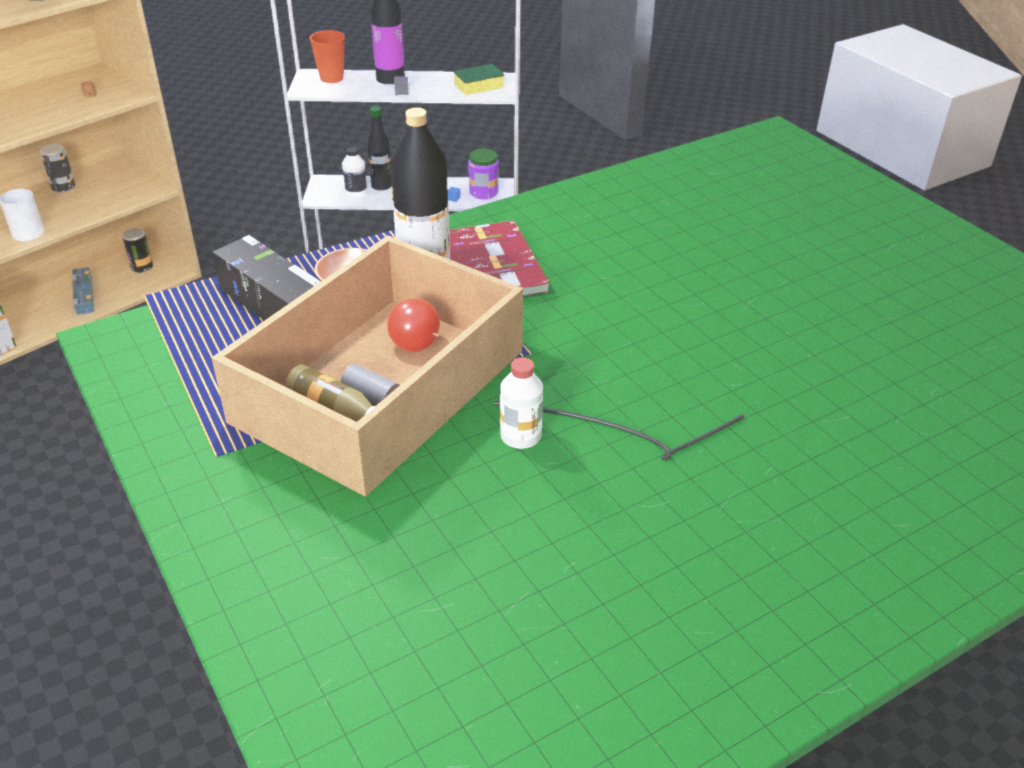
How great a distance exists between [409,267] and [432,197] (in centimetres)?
11.8

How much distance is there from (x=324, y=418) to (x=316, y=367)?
0.27m

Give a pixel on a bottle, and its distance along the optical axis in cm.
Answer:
(328, 392), 147.1 cm

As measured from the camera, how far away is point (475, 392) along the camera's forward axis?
1.54 metres

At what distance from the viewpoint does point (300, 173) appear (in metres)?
3.63

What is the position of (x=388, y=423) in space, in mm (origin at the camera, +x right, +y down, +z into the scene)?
(-163, 52, 1363)

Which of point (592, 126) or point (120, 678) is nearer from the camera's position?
point (120, 678)

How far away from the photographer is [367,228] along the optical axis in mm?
3352

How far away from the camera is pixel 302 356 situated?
156.8cm

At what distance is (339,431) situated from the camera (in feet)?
4.37

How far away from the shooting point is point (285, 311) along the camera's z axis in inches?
59.01

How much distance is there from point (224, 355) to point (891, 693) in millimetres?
944

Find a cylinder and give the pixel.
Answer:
[368, 383]

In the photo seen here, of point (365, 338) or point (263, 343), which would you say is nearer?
point (263, 343)

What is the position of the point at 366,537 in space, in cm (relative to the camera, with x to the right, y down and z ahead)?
(-18.7, 19.7, 133.2)

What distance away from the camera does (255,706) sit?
1.14 meters

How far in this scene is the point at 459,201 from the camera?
2.85 metres

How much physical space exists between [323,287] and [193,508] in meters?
0.38

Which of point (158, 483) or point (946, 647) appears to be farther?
point (158, 483)
